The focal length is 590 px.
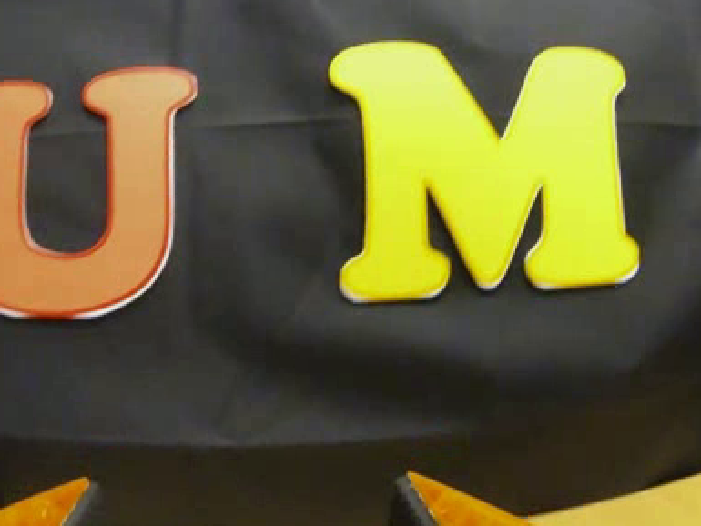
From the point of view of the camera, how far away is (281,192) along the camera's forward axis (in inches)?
20.89

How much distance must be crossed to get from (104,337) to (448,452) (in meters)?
0.369

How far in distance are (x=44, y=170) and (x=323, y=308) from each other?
31.3 centimetres

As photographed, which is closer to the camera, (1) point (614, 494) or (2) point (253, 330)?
(2) point (253, 330)

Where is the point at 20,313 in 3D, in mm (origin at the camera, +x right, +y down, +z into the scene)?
(-317, 59, 498)

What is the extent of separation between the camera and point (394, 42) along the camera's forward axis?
0.539 metres

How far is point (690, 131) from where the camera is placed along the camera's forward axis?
605mm

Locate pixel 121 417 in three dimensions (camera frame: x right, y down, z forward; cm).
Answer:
(-21.5, 17.1, 50.9)

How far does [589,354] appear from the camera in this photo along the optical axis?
0.584 metres

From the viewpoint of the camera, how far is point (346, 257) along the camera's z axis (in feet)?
1.761

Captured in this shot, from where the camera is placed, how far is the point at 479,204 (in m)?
0.552

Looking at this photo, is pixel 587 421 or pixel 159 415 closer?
pixel 159 415

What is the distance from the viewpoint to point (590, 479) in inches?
24.60

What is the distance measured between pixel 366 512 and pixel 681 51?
72.3 centimetres

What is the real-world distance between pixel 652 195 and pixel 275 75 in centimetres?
43.5

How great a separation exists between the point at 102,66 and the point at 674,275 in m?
0.674

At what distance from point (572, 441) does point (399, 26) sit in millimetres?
538

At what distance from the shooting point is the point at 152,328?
0.516 metres

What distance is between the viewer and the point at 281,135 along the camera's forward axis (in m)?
0.531

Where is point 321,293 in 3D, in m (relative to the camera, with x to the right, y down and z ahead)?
(-0.026, 0.032, 0.534)
